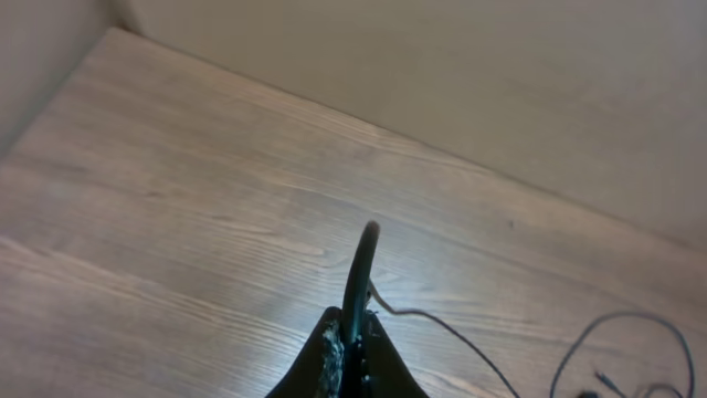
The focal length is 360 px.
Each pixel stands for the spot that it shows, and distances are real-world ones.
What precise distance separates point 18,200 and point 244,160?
0.308 meters

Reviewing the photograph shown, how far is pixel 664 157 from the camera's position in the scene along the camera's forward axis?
554mm

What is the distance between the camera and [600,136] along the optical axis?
552 mm

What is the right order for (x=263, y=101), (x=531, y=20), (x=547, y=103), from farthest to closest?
1. (x=263, y=101)
2. (x=547, y=103)
3. (x=531, y=20)

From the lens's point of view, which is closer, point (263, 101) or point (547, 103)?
point (547, 103)

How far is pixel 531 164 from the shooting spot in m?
0.651

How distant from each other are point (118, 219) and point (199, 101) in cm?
23.2

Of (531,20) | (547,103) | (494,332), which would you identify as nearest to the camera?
(531,20)

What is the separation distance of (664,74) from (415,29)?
0.314 meters

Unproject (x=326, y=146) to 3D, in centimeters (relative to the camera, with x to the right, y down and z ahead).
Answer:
(-5.1, -9.5, 63.4)

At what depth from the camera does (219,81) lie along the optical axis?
2.080 ft

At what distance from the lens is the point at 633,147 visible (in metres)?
0.554

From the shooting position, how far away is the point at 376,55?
537 millimetres

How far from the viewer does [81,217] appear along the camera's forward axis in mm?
501

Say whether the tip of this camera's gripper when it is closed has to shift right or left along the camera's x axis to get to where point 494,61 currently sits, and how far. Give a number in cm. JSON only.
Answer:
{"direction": "right", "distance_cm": 19.2}

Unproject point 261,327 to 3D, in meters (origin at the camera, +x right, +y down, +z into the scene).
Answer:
(-0.132, 0.178, 0.501)

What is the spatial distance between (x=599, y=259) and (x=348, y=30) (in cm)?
61.4

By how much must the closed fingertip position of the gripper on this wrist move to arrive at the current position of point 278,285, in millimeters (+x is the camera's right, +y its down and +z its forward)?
(-111, 91, 432)

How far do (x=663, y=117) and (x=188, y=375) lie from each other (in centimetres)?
73.0

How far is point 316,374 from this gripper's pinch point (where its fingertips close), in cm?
3.6

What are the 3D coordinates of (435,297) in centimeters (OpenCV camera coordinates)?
(12.9, 15.6, 57.4)

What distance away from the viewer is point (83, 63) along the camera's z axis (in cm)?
58.9

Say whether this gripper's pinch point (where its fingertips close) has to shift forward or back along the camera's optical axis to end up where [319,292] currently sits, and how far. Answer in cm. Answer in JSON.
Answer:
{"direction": "forward", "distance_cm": 44.2}

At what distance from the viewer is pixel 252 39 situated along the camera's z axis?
0.575 metres

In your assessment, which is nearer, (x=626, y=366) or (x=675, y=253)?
(x=626, y=366)

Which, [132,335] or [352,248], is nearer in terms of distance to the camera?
[132,335]

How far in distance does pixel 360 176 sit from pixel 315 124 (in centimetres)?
12.6
